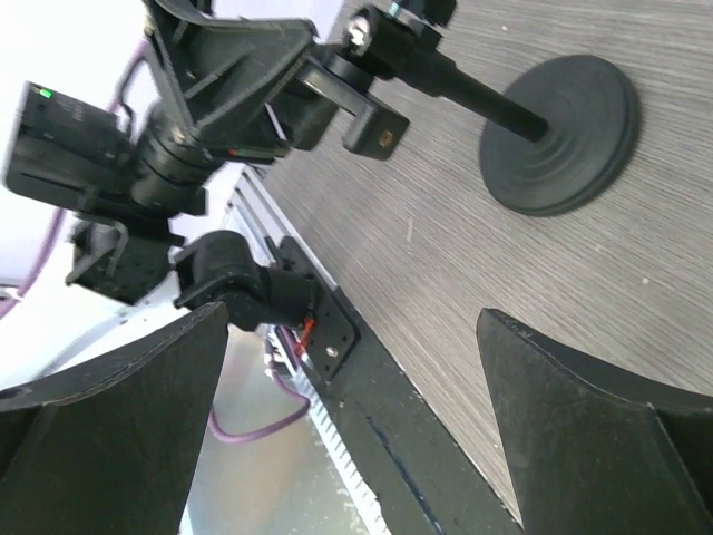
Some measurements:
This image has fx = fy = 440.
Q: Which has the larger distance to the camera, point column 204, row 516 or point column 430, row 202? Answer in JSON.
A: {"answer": "point column 204, row 516"}
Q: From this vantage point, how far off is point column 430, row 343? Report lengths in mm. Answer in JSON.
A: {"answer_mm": 368}
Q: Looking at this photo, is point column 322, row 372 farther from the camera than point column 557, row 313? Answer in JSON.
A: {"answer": true}
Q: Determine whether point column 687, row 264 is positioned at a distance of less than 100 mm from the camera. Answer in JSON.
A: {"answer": false}
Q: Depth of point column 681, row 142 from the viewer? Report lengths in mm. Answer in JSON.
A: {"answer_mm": 252}
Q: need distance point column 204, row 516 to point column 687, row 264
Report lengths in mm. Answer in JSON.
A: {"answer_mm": 663}
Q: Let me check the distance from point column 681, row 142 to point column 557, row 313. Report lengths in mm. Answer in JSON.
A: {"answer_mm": 124}
